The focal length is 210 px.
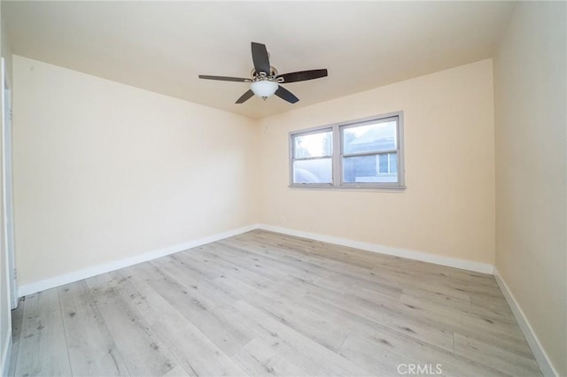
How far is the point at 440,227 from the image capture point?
2.88 meters

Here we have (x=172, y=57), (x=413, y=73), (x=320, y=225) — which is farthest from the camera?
(x=320, y=225)

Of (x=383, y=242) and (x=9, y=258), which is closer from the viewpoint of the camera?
(x=9, y=258)

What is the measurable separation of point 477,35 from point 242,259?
3.85m

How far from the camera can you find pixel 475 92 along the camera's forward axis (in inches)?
102

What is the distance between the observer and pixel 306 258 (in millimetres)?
3164

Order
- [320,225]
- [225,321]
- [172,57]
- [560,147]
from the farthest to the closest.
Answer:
[320,225] → [172,57] → [225,321] → [560,147]

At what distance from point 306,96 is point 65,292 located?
13.8 feet

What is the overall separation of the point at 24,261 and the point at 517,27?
5337 millimetres

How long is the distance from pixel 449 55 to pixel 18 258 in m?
5.39

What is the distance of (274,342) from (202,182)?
3.14 m

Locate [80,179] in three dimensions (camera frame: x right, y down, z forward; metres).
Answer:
(-2.62, -0.12, 2.67)

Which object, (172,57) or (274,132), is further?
(274,132)

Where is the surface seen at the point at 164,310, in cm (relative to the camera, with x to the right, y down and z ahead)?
(-113, 116, 197)

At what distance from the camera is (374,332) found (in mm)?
1639

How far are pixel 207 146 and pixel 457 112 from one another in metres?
4.00

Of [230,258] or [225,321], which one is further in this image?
[230,258]

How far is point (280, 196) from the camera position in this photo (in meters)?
4.74

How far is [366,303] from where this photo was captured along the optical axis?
6.57 feet

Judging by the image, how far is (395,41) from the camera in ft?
7.11

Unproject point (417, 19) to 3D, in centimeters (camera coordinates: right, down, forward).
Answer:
(122, -153, 187)

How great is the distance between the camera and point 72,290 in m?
2.36

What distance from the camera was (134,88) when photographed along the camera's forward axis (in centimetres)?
309
